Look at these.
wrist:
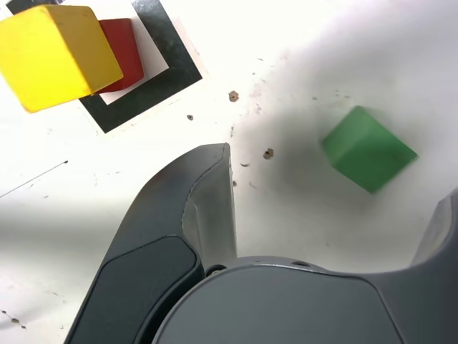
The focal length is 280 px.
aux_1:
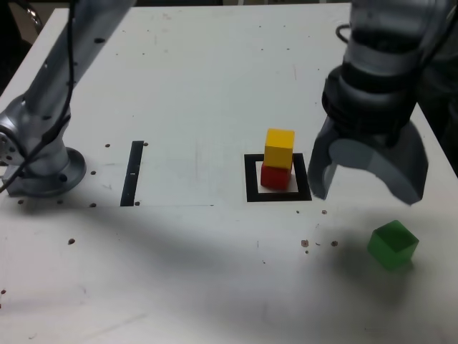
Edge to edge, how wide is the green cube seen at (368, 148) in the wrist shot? Approximately 0.055 m.
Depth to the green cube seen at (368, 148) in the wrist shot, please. Approximately 0.184 m.
